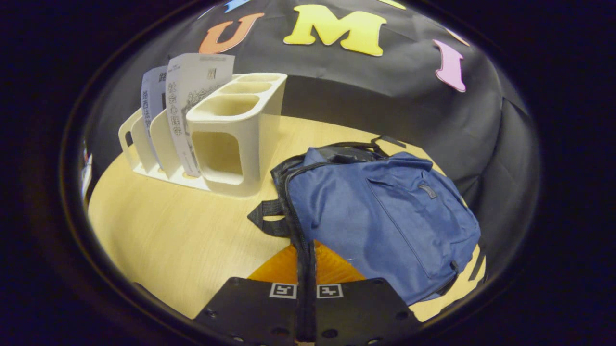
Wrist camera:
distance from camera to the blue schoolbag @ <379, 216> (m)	0.20
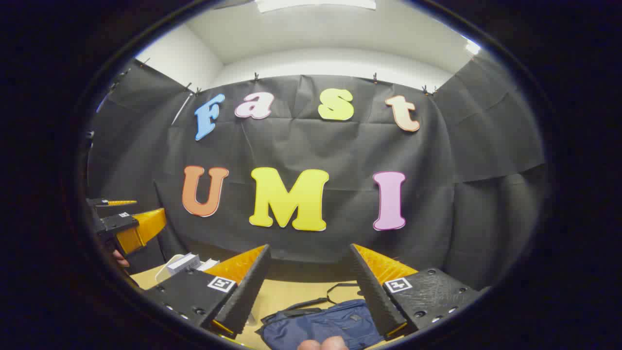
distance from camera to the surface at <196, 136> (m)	0.69
